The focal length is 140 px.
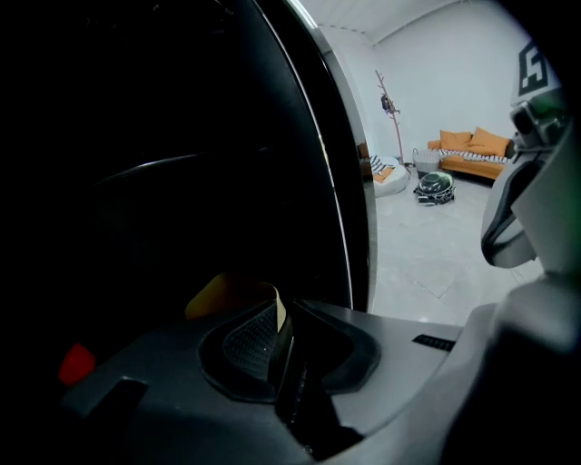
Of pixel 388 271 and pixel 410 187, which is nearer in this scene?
pixel 388 271

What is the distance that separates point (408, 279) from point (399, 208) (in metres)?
0.86

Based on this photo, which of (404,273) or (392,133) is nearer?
(404,273)

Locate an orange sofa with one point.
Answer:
[471, 150]

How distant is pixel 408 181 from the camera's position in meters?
1.50

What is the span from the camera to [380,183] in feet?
4.68

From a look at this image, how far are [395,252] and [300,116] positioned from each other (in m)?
0.93

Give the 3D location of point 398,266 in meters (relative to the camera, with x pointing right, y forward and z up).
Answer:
(0.607, 0.647, -0.196)

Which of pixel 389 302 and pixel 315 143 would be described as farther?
pixel 389 302

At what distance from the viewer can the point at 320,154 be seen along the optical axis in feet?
0.43

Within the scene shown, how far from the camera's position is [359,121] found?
0.12 m

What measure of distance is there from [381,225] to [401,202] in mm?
493

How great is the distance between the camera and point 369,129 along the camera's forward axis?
6.117ft

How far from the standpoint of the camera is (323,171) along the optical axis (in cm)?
13.9

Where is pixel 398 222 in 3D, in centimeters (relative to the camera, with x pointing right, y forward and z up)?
(88.5, 94.9, 7.3)

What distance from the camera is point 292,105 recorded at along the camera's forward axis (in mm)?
107

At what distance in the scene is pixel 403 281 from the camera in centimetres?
55.9

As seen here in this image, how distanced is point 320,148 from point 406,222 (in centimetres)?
120.5
